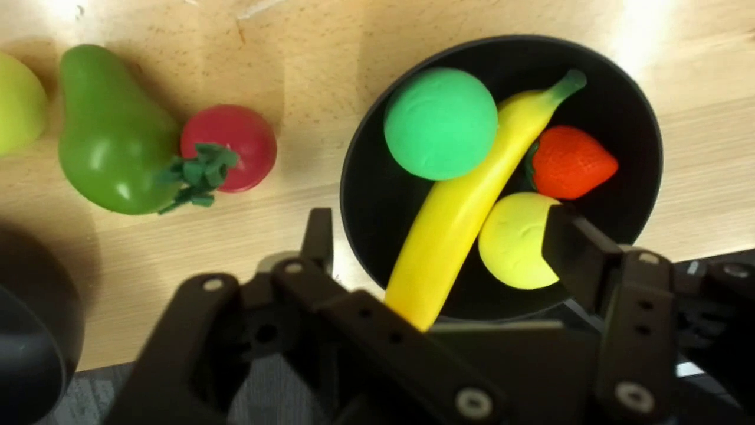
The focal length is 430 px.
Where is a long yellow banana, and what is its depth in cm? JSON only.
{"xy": [466, 212], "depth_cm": 24.8}
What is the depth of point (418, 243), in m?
0.250
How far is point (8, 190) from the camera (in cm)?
29.7
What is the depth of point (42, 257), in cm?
30.0
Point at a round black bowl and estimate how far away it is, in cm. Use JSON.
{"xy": [378, 206], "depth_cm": 27.9}
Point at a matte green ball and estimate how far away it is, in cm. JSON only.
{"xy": [440, 124], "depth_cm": 21.0}
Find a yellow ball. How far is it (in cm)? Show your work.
Pixel: (516, 242)
Edges: (518, 288), (519, 192)
Size in pixels = √((519 − 518)² + (288 − 192)²) = 96 px
Physical size ≈ 5.9 cm
Distance = focal length × physical size / size in pixels = 430 × 5.9 / 96 = 26.4 cm
